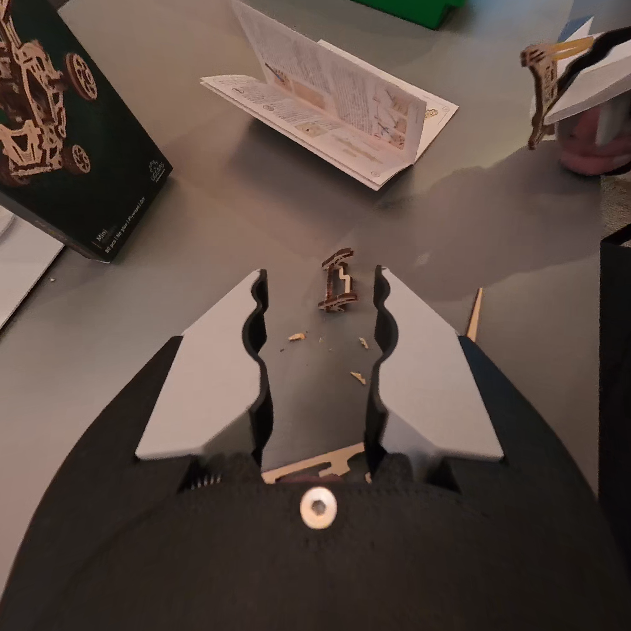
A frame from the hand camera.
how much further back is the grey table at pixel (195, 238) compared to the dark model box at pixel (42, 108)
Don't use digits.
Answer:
Seven centimetres
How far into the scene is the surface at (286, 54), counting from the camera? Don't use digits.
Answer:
Twenty-two centimetres
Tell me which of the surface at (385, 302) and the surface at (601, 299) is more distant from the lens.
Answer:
The surface at (601, 299)
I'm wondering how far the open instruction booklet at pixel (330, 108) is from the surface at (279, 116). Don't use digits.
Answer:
Seven centimetres
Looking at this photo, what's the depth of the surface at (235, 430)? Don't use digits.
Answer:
Seven centimetres
